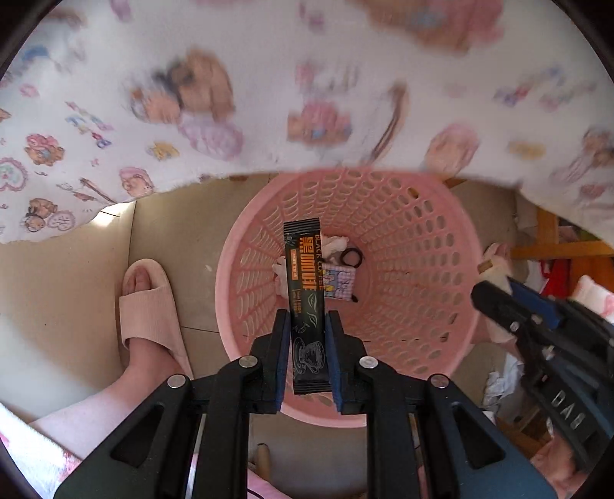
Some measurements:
Input: Depth reading at the point at x=405, y=224?
Output: About 26.0 cm.
Input: The point at x=117, y=176 is how far from the camera?
Output: About 9.7 cm.
Input: For this image, determine the depth of the point at x=144, y=204.
Output: About 35.4 cm.
Input: what is distance between the point at x=181, y=206 and the point at x=144, y=204
Output: About 8.3 cm.
Input: Distance of the point at x=117, y=176 relative to the point at x=132, y=306?
Output: About 27.9 cm.
Input: Estimate how far the point at x=341, y=145 lies from the point at x=218, y=270 in the physical scene.
Output: About 12.1 cm.
